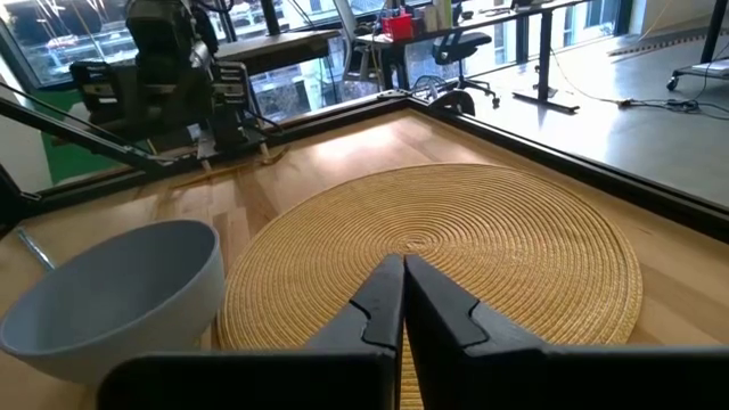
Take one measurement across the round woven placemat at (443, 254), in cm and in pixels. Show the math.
True span ≈ 36.9 cm
Opposite edges: (239, 257), (632, 252)
Apparent span = √((632 - 239)² + (257 - 252)²) = 393 px
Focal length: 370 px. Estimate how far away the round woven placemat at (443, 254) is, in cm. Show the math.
Depth = focal length · true span / apparent span = 370 · 36.9 / 393 = 34.7 cm
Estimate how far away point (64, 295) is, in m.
0.275
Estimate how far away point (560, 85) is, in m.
3.387
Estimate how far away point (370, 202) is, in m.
0.456
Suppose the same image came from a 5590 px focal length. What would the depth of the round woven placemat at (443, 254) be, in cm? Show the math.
Depth = focal length · true span / apparent span = 5590 · 36.9 / 393 = 524.9 cm
